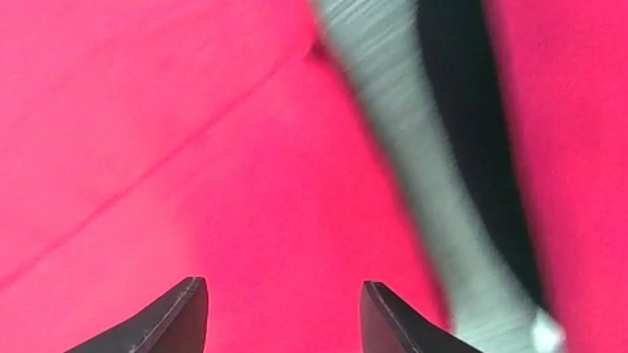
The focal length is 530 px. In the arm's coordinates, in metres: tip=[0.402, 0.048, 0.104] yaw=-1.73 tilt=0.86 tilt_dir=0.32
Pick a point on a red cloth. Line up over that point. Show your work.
Red cloth: at (108, 112)
Where the gripper would land: (378, 251)
Error right in the picture: about -0.151 m
Error up in the picture: about 0.063 m
Picture right, in the arm's axes = (cos(yaw), sin(yaw)) = (cos(-1.73), sin(-1.73)) = (-0.159, -0.987)
Picture up, in the arm's axes = (-sin(yaw), cos(yaw)) = (0.987, -0.159)
Move = error right * picture right + error up * picture up = -0.151 * (-0.159, -0.987) + 0.063 * (0.987, -0.159) = (0.086, 0.139) m
Goal = tip + move = (0.402, 0.048) + (0.086, 0.139) = (0.488, 0.187) m
Distance to move = sqrt(0.086^2 + 0.139^2) = 0.163 m
Already lined up (within 0.02 m)? 0.163 >= 0.02, so no
